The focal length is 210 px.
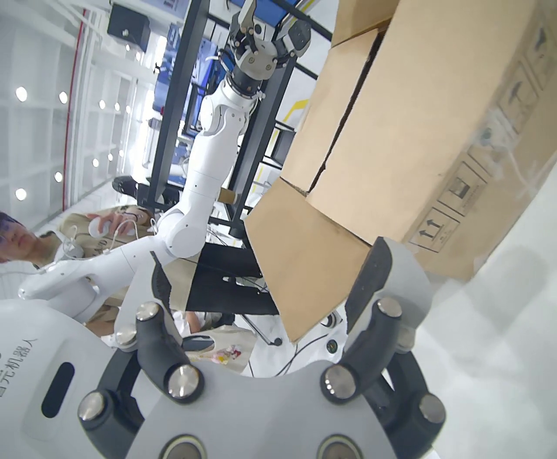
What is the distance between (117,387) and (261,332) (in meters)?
1.615

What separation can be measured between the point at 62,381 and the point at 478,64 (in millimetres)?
526

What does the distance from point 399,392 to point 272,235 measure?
0.887ft

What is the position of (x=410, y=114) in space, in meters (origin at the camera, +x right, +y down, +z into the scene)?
(0.122, -0.096, 0.178)

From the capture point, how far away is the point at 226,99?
1.449 feet

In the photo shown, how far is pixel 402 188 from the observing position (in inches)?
6.86

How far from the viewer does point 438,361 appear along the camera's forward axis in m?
0.250

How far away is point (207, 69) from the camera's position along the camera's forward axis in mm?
2395

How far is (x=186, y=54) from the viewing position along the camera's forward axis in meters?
0.616

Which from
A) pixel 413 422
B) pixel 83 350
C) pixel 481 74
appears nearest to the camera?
pixel 413 422

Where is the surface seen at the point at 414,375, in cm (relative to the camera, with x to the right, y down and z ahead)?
(4.9, 5.2, 6.7)

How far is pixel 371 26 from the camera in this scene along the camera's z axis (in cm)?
26.5

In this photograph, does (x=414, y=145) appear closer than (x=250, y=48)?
Yes

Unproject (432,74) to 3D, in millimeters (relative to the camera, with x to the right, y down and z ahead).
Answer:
(136, -126, 165)

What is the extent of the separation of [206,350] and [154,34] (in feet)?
12.571

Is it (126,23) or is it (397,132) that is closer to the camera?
(397,132)

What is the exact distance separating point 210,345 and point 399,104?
1.493 meters

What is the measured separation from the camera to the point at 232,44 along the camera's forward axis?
1.167 feet

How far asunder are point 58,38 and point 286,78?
4631 mm

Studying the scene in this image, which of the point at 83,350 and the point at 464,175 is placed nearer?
the point at 464,175

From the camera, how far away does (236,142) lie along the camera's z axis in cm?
49.7

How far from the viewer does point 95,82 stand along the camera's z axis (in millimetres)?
3774

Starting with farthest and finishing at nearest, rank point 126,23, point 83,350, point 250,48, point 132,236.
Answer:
point 126,23
point 132,236
point 250,48
point 83,350
